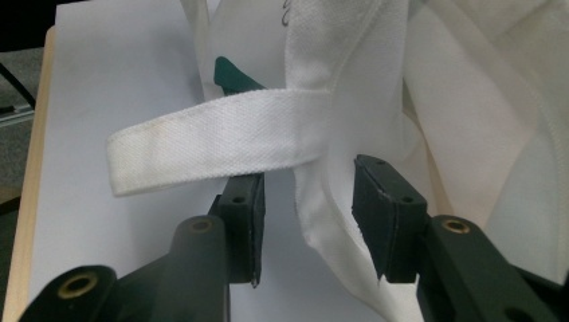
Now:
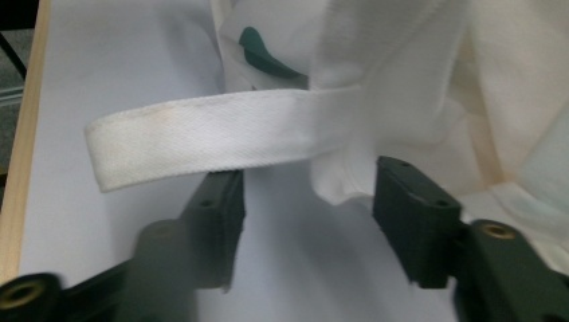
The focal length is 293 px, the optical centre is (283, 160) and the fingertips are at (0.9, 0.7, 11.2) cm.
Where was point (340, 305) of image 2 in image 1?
out of view
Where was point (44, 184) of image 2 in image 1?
[50, 217]
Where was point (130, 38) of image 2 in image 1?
[124, 73]
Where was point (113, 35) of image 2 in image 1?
[108, 71]
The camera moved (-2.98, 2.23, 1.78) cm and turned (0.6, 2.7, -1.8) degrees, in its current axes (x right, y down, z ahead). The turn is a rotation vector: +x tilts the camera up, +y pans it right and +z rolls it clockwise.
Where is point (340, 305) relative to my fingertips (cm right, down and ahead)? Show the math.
Match in image 1: out of view, so can't triangulate
Depth by eye ~ 15.4 cm
Right of the camera = (x - centre x) * depth / focal length = (340 - 283) * 15.4 / 293 = 3.0 cm
Down from the camera = (y - centre y) * depth / focal length = (305 - 160) * 15.4 / 293 = 7.6 cm
From the fingertips = (right, down, depth) - fingertips = (3.0, 7.6, 15.4) - (0.9, 0.7, 11.2) = (2.1, 6.9, 4.2) cm
Between the fingers? no
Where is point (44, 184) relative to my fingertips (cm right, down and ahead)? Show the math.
Match in image 1: (50, 217)
Lens distortion: small
With the camera's turn undone = (50, 217) rotated by (-0.6, -2.7, 1.8) degrees = (24, 215)
Shift in y = 215 - 184 = 31 px
Pixels from centre = 215 - 160 = 55 px
Depth = (focal length * move down - pixels from centre * move ahead) / shift = (293 * 2.23 - 55 * 1.78) / 31 = (653.39 - 97.9) / 31 = 555.49 / 31 = 17.9 cm
Right of the camera ~ -14.8 cm
Down from the camera ~ 1.5 cm
From the fingertips = (right, down, depth) - fingertips = (-14.8, 1.5, 17.9) - (0.9, 0.7, 11.2) = (-15.7, 0.8, 6.7) cm
Between the fingers? no
